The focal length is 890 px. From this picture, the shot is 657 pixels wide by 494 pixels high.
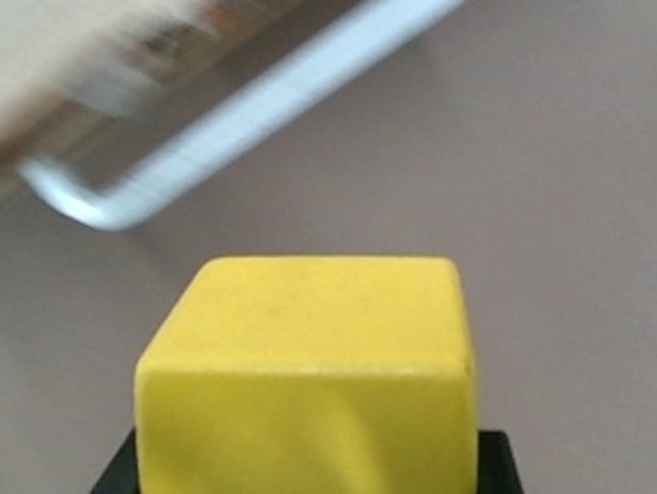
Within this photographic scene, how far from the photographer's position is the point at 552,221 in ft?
1.45

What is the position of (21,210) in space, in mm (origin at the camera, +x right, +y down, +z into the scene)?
(-156, -20, 463)

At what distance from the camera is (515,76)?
425 millimetres

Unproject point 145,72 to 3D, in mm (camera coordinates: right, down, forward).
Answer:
(-54, -52, 262)

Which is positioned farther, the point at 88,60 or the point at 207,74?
the point at 207,74

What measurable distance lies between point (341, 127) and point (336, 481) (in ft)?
1.05

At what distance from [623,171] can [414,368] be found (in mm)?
337

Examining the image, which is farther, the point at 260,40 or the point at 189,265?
the point at 189,265

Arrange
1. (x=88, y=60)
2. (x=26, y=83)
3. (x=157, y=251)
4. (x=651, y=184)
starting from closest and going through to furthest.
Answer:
(x=88, y=60), (x=26, y=83), (x=651, y=184), (x=157, y=251)

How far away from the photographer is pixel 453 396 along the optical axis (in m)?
0.13

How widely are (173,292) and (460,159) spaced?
16.2 centimetres

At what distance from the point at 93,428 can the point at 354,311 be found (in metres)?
0.38

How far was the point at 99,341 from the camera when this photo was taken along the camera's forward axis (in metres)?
0.48

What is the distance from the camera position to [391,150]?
43.9 cm

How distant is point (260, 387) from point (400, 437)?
21 millimetres

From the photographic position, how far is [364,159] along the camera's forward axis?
44.2 cm

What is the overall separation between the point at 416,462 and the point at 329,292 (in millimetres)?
37

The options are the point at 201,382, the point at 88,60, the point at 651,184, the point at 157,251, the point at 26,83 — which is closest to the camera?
the point at 201,382

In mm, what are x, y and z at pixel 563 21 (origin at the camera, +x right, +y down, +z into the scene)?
(114, -109, 416)

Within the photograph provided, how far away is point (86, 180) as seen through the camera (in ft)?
1.04

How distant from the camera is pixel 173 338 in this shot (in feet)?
0.46

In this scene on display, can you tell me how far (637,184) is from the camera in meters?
0.43

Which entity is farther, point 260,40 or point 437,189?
point 437,189
